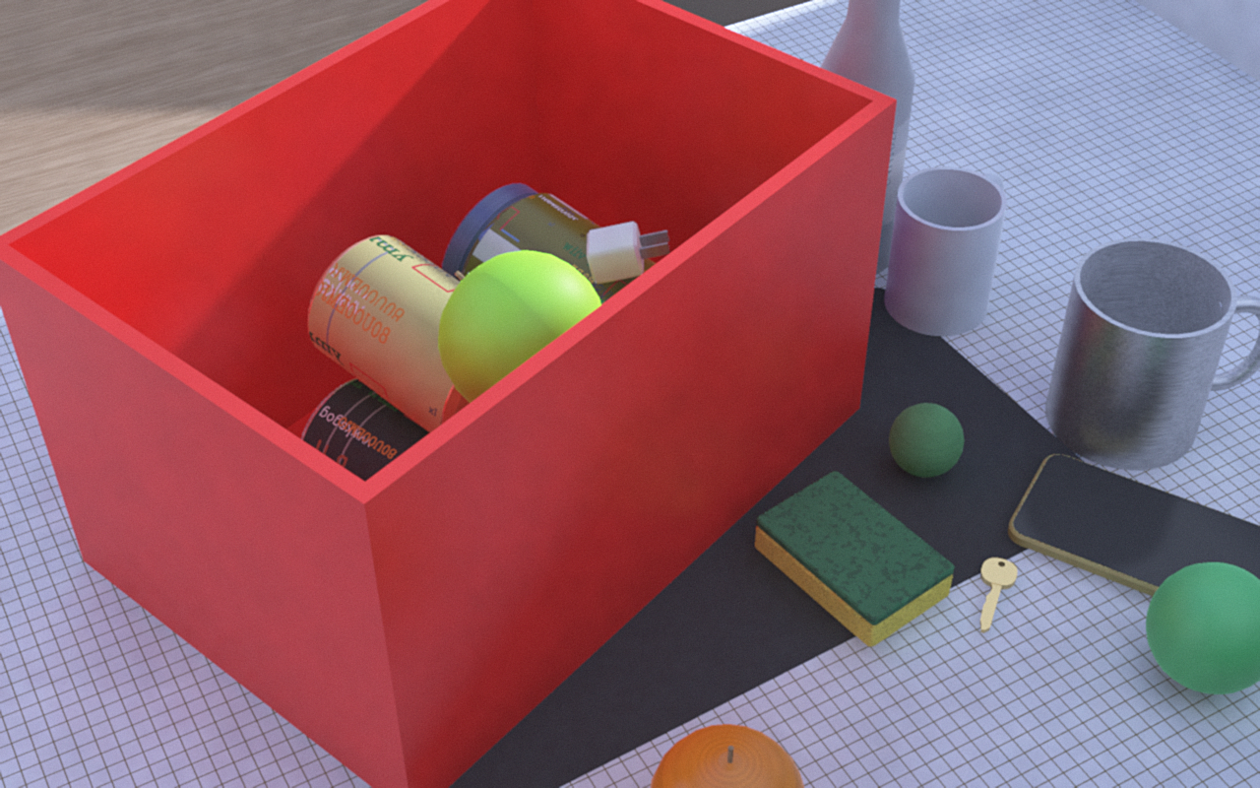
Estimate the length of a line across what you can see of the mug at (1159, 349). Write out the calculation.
Physical size ≈ 13.3 cm
Edge pixels: (1133, 469), (1183, 245)
Size in pixels = √((1183 - 1133)² + (469 - 245)²) = 230 px
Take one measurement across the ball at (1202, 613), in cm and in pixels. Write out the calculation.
Physical size ≈ 6.4 cm
Edge pixels: (1202, 563), (1202, 691)
Size in pixels = 691 - 563 = 128 px
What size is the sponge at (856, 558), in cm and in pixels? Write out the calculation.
Physical size ≈ 9.7 cm
Edge pixels: (788, 498), (920, 614)
Size in pixels = √((920 - 788)² + (614 - 498)²) = 176 px
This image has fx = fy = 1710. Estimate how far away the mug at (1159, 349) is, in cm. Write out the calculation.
Depth = focal length × physical size / size in pixels = 1710 × 13.3 / 230 = 98.9 cm
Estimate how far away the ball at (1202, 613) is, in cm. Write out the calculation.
Depth = focal length × physical size / size in pixels = 1710 × 6.4 / 128 = 85.5 cm
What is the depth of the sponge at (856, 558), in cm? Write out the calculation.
Depth = focal length × physical size / size in pixels = 1710 × 9.7 / 176 = 94.2 cm
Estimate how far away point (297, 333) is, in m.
0.992
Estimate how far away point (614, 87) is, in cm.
101.7
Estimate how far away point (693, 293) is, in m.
0.811
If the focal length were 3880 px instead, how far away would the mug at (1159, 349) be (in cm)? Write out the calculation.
Depth = focal length × physical size / size in pixels = 3880 × 13.3 / 230 = 224.4 cm
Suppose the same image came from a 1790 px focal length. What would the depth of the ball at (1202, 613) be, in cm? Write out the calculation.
Depth = focal length × physical size / size in pixels = 1790 × 6.4 / 128 = 89.5 cm
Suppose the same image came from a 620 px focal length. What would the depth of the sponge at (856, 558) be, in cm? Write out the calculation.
Depth = focal length × physical size / size in pixels = 620 × 9.7 / 176 = 34.2 cm
